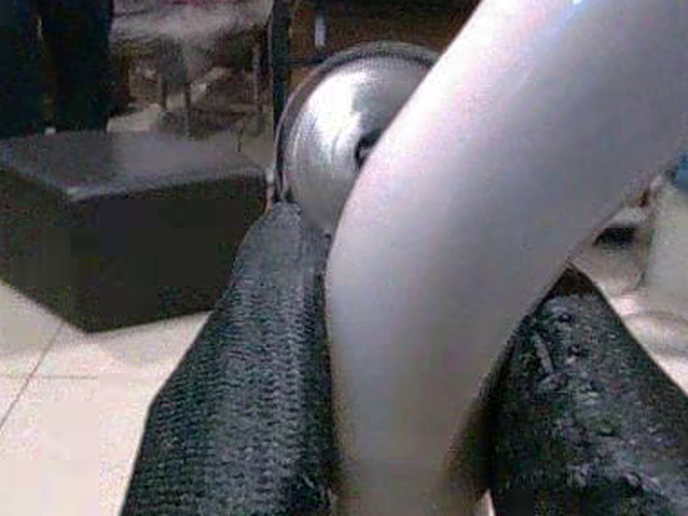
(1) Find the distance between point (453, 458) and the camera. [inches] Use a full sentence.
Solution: Point (453, 458) appears at a camera distance of 3.0 inches.
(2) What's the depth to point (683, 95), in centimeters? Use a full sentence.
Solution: Seen from the camera, point (683, 95) lies at a depth of 6.3 centimeters.
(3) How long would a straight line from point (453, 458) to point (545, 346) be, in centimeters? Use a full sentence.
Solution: From point (453, 458) to point (545, 346) it is 1.6 centimeters.
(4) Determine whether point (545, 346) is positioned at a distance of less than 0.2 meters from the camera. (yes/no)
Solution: yes
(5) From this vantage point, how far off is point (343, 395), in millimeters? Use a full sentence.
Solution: The z-distance from the camera to point (343, 395) is 76 millimeters.
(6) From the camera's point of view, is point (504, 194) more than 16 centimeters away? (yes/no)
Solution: no
